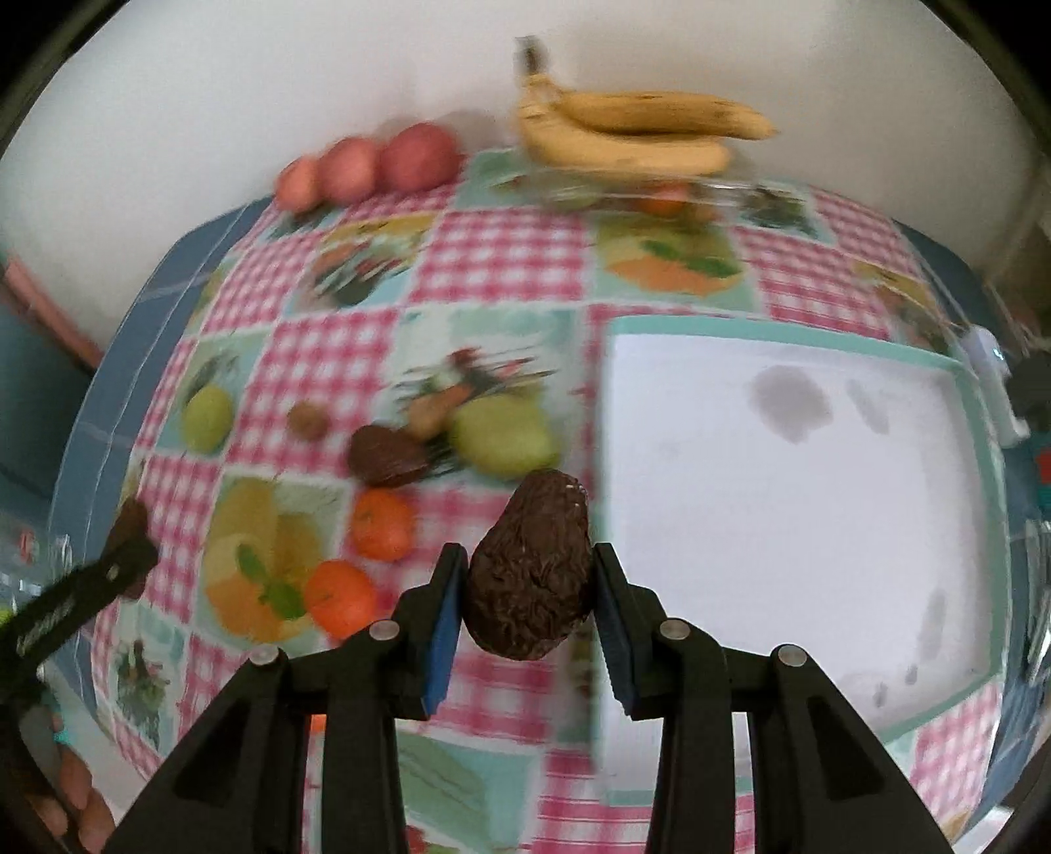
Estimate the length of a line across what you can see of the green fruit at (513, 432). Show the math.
True size: about 4.2 cm
Edges: (456, 452), (546, 421)
Size in the image = sqrt((546 - 456)^2 + (452 - 421)^2) = 95 px
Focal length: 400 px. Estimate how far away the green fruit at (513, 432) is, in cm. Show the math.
Distance = focal length * true size / size in the image = 400 * 4.2 / 95 = 17.7 cm
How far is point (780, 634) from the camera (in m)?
0.148
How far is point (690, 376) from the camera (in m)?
0.201
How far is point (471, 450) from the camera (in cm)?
17.6
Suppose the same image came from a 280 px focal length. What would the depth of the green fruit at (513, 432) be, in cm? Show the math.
Distance = focal length * true size / size in the image = 280 * 4.2 / 95 = 12.4 cm
